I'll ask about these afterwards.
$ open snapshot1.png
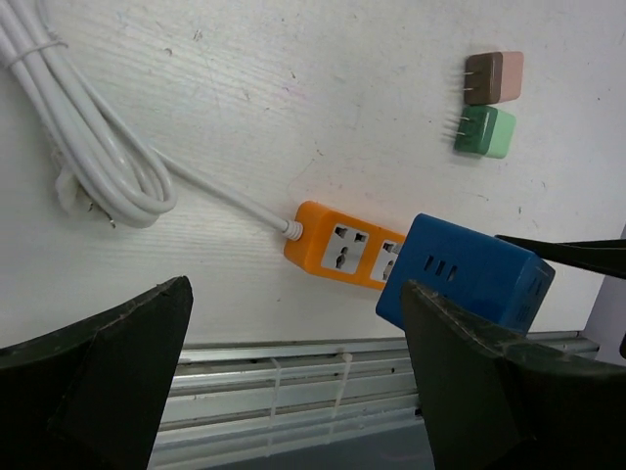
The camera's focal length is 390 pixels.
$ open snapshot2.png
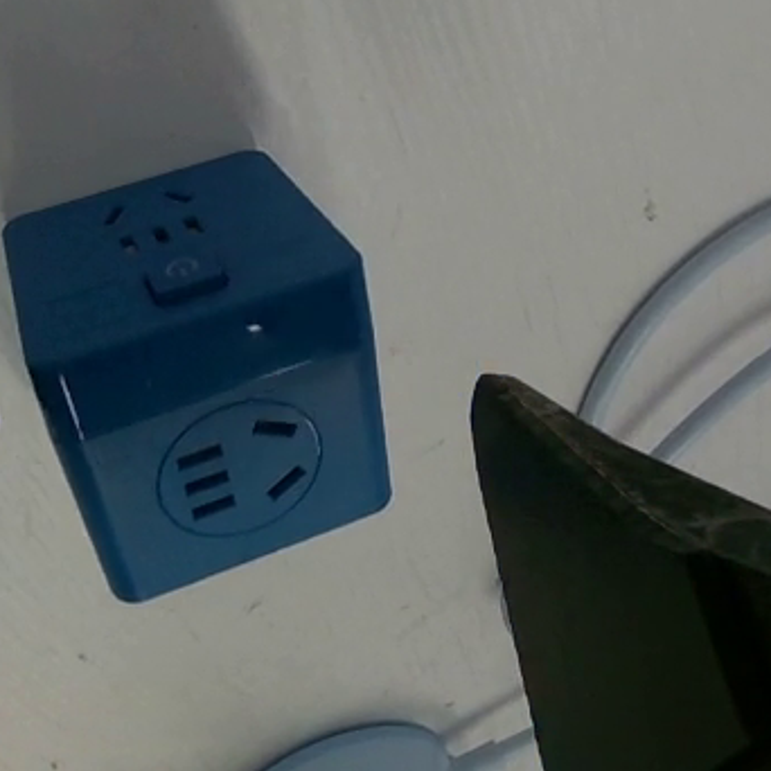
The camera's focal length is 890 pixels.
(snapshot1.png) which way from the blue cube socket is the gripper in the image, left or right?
Left
